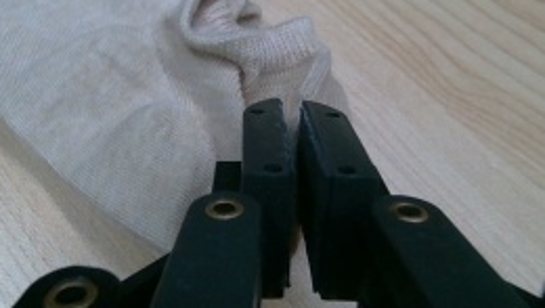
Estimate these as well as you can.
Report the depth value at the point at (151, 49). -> About 12 centimetres from the camera.
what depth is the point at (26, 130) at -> I'd estimate 11 centimetres.
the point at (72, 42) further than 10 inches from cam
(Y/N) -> N.
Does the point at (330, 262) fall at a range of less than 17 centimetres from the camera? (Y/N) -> Y.
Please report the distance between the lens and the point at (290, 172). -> Maybe 8 centimetres.
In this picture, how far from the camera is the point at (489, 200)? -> 14 centimetres or so.
